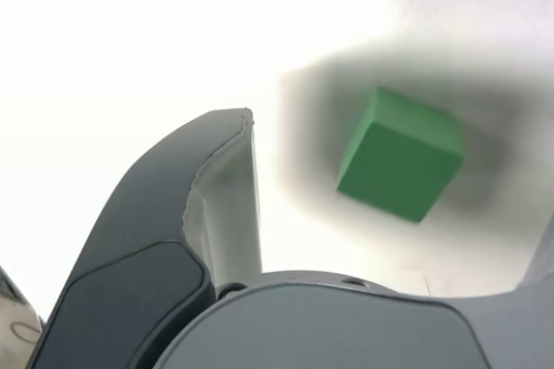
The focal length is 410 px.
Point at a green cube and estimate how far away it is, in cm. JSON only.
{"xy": [403, 153], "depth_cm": 16.5}
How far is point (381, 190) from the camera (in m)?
0.176
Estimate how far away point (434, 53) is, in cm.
17.9
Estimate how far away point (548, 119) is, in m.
0.178
